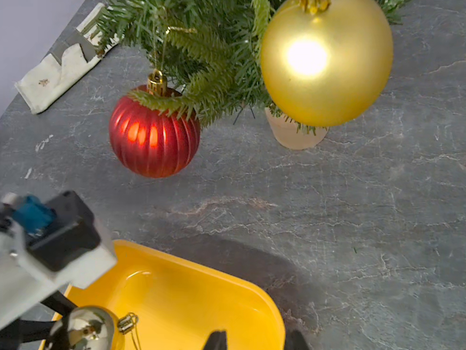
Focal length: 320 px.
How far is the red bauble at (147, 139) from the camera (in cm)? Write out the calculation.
Physical size ≈ 5.4 cm
Edge pixels: (109, 126), (193, 155)
Size in the image = √((193 − 109)² + (155 − 126)²) = 89 px
Depth = focal length × physical size ÷ size in the image = 320 × 5.4 ÷ 89 = 19.4 cm
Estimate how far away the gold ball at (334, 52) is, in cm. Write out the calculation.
Physical size ≈ 5.5 cm
Edge pixels: (262, 77), (391, 34)
Size in the image = √((391 − 262)² + (77 − 34)²) = 136 px
Depth = focal length × physical size ÷ size in the image = 320 × 5.5 ÷ 136 = 12.9 cm
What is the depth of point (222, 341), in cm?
8.8
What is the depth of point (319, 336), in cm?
32.2
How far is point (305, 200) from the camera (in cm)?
38.8
